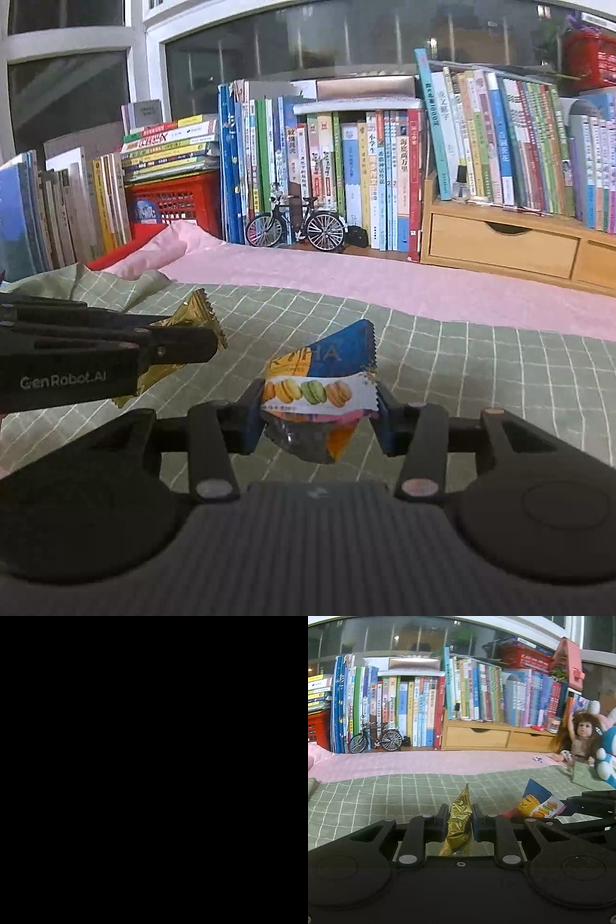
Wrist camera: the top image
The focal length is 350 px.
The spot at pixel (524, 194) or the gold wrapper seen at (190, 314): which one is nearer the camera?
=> the gold wrapper seen at (190, 314)
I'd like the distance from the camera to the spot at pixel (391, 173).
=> approximately 50.8 centimetres
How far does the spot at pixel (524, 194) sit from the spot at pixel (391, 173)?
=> approximately 21.6 centimetres
